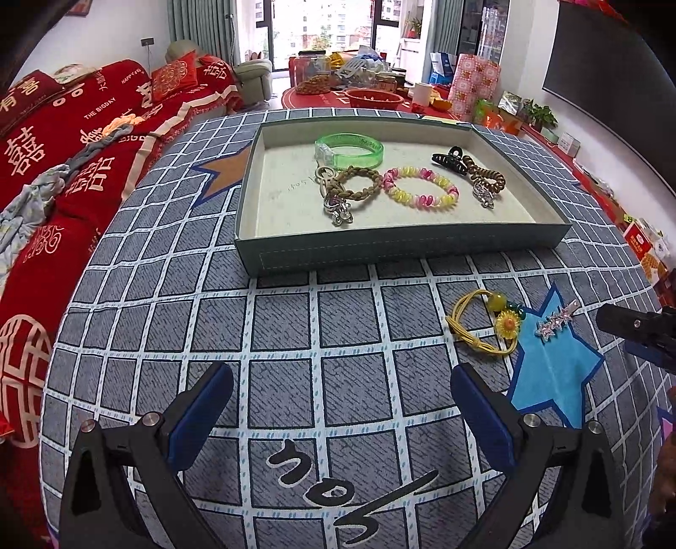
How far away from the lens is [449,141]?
300 mm

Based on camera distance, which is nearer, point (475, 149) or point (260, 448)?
point (260, 448)

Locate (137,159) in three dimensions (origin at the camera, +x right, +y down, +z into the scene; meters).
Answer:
(-0.762, -0.484, 0.660)

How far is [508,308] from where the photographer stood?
14.7 centimetres

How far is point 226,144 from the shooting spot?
0.296m

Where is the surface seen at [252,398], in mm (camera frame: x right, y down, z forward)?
(-46, 57, 122)

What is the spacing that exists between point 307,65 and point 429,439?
1.464 m

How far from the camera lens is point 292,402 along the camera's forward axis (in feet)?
0.401

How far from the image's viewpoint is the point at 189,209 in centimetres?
21.2

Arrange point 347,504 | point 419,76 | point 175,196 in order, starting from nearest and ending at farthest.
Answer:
1. point 347,504
2. point 175,196
3. point 419,76

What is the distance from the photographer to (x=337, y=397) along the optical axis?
12.5 cm

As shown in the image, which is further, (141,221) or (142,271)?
(141,221)

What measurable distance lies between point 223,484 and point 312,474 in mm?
47

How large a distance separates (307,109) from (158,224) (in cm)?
32.9

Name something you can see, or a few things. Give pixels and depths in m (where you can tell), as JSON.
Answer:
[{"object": "grey-green tray", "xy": [401, 248], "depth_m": 0.164}, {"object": "green bangle", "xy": [351, 147]}, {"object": "brown coil tie", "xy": [485, 177]}, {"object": "star hair clip", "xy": [556, 322], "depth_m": 0.145}, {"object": "checked blue-grey cloth", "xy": [296, 320], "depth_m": 0.150}, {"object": "red sofa", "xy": [60, 157]}]

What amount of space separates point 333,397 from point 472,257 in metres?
0.145

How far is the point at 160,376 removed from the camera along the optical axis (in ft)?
0.404

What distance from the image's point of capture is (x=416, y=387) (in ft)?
0.420
